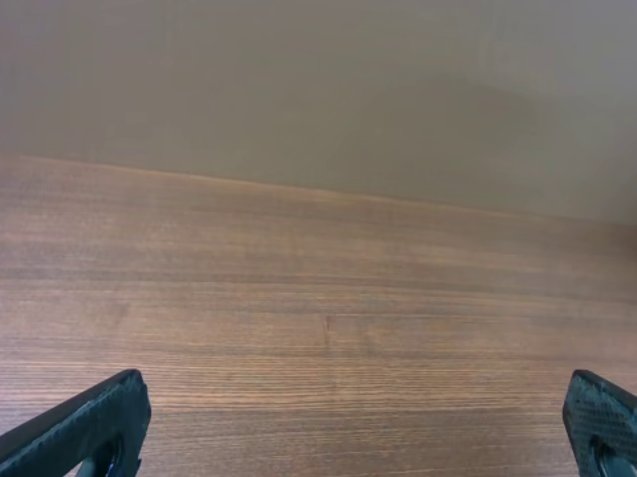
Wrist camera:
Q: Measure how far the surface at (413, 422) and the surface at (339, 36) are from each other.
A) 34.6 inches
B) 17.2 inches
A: B) 17.2 inches
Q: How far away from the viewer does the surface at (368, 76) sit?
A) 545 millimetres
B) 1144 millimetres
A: A) 545 millimetres
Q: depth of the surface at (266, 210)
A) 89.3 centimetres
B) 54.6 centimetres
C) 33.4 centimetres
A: B) 54.6 centimetres
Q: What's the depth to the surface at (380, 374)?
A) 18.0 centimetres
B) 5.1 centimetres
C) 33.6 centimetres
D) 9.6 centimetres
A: C) 33.6 centimetres
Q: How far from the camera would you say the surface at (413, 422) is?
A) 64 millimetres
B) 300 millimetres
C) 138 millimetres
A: B) 300 millimetres
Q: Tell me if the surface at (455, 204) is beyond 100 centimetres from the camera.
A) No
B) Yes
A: A) No
